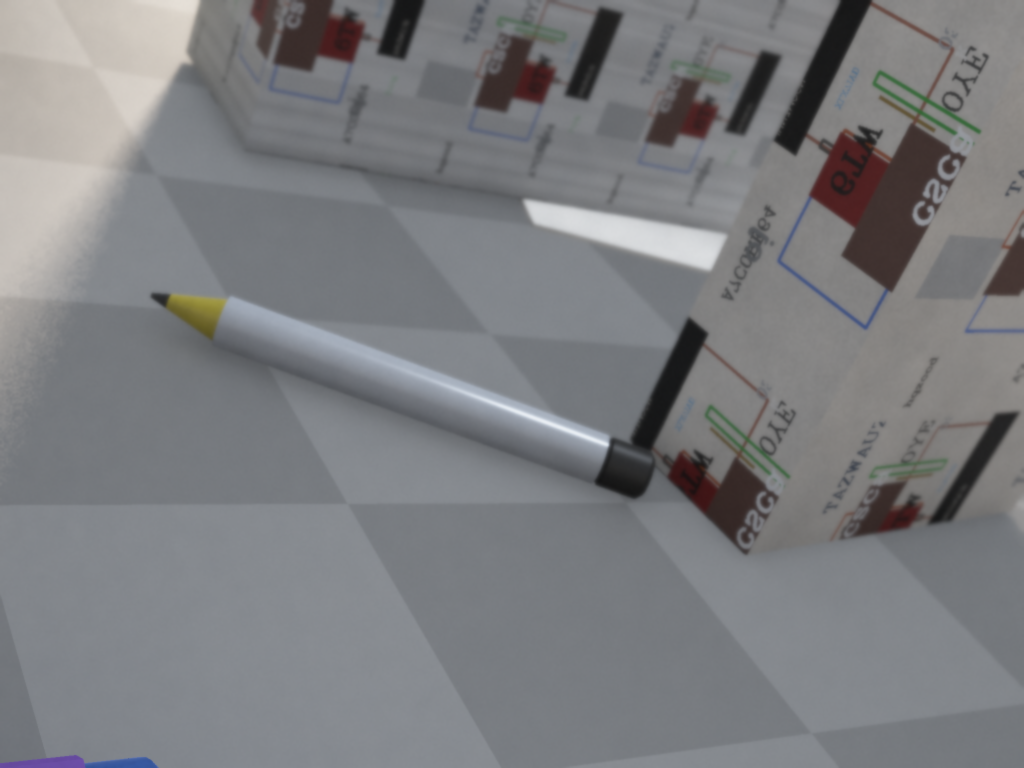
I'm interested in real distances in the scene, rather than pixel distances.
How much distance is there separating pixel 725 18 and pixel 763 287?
13.7 centimetres

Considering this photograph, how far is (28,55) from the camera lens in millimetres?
331

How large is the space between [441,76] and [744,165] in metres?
0.100

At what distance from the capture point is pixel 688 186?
15.22 inches

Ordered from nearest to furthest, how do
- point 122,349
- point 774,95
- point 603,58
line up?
point 122,349 → point 603,58 → point 774,95

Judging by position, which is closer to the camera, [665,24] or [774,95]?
[665,24]

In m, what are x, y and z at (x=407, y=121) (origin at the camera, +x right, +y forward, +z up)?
(-0.025, 0.338, 0.064)

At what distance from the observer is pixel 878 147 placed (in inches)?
8.97

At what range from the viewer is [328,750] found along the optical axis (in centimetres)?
17.4

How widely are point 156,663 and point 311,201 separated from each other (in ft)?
0.531

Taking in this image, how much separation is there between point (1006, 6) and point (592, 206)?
17.5cm

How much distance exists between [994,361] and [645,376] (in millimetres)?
74

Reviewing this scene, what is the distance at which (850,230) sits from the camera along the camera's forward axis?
0.232m

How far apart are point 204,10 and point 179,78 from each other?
0.019 meters

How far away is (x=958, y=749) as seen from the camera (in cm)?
22.4

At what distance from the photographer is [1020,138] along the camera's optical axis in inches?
8.71

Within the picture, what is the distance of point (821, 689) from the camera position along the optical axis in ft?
0.738

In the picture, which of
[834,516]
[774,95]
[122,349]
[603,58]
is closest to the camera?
[122,349]

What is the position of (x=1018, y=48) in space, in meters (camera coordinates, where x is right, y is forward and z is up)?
(0.076, 0.209, 0.050)

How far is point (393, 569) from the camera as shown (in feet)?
0.692

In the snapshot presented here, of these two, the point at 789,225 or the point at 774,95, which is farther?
the point at 774,95

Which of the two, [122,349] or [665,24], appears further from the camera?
[665,24]

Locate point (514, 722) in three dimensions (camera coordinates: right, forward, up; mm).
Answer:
(0, 191, -47)
